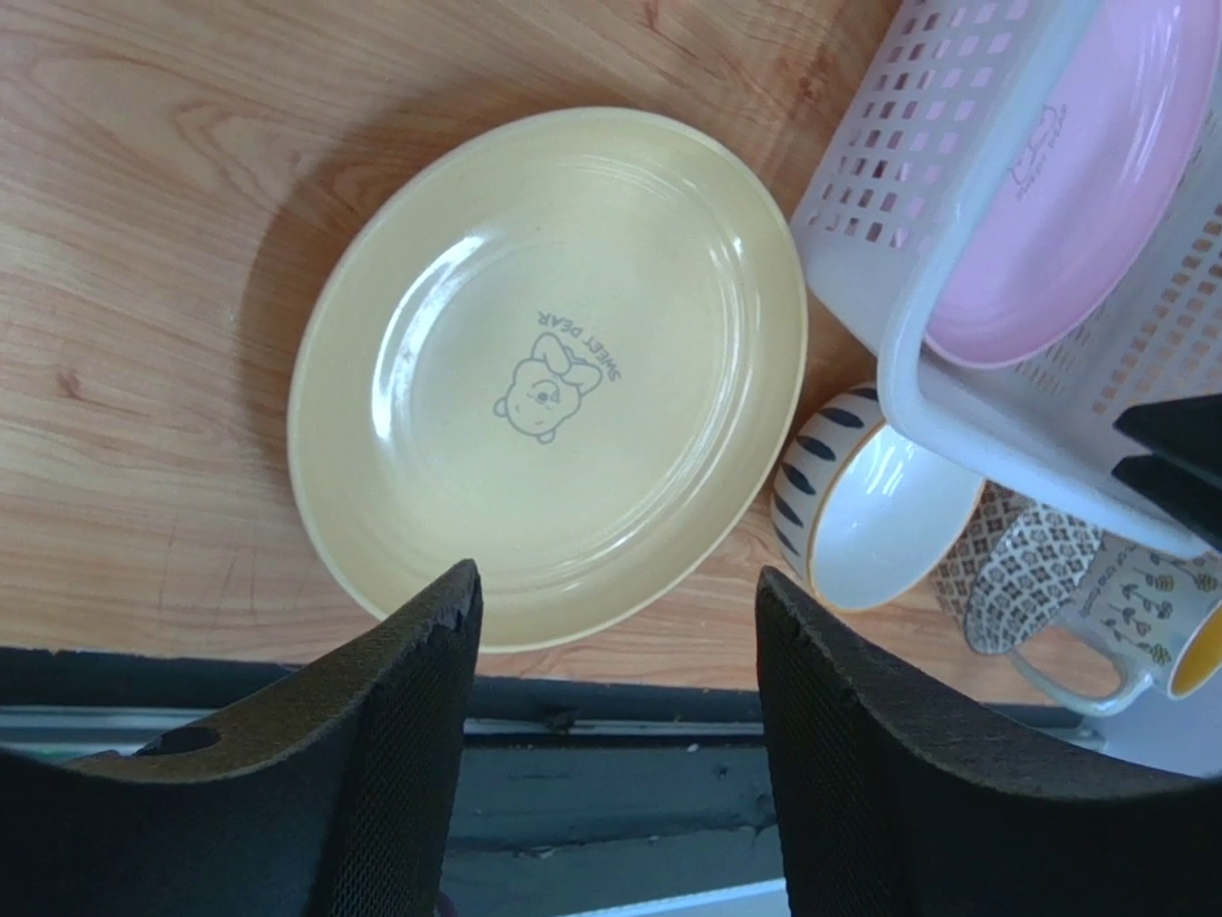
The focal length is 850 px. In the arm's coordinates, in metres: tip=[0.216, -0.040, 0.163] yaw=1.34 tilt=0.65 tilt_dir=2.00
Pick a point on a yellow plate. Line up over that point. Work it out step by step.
Yellow plate: at (548, 374)
Where the gripper would land: (376, 339)
Offset right in the image ≈ 0.063 m
Offset up in the image ≈ -0.026 m
Image right, in the arm's axes = (cos(yaw), sin(yaw)) = (cos(1.34), sin(1.34)) = (0.229, 0.973)
Image up, in the arm's axes = (-sin(yaw), cos(yaw)) = (-0.973, 0.229)
Move = offset right * image right + offset up * image up = 0.063 * (0.229, 0.973) + (-0.026) * (-0.973, 0.229) = (0.040, 0.055) m
Target = tip + move = (0.216, -0.040) + (0.040, 0.055) = (0.256, 0.015) m
Length of the move = sqrt(0.040^2 + 0.055^2) = 0.068 m
Lined up to begin with (within 0.02 m)? 0.068 >= 0.02, so no
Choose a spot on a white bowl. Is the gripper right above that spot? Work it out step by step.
White bowl: at (872, 498)
Where the gripper would land: (376, 339)
Offset right in the image ≈ 0.223 m
Offset up in the image ≈ -0.113 m
Image right, in the arm's axes = (cos(yaw), sin(yaw)) = (cos(1.34), sin(1.34)) = (0.229, 0.973)
Image up, in the arm's axes = (-sin(yaw), cos(yaw)) = (-0.973, 0.229)
Move = offset right * image right + offset up * image up = 0.223 * (0.229, 0.973) + (-0.113) * (-0.973, 0.229) = (0.161, 0.191) m
Target = tip + move = (0.216, -0.040) + (0.161, 0.191) = (0.377, 0.151) m
Length of the move = sqrt(0.161^2 + 0.191^2) = 0.250 m
Lined up (within 0.02 m)? 0.250 >= 0.02, so no
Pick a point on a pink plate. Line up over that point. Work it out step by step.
Pink plate: at (1079, 205)
Where the gripper would land: (376, 339)
Offset right in the image ≈ 0.366 m
Offset up in the image ≈ 0.008 m
Image right, in the arm's axes = (cos(yaw), sin(yaw)) = (cos(1.34), sin(1.34)) = (0.229, 0.973)
Image up, in the arm's axes = (-sin(yaw), cos(yaw)) = (-0.973, 0.229)
Move = offset right * image right + offset up * image up = 0.366 * (0.229, 0.973) + 0.008 * (-0.973, 0.229) = (0.076, 0.358) m
Target = tip + move = (0.216, -0.040) + (0.076, 0.358) = (0.292, 0.318) m
Length of the move = sqrt(0.076^2 + 0.358^2) = 0.366 m
Lined up to begin with (within 0.02 m)? 0.366 >= 0.02, so no
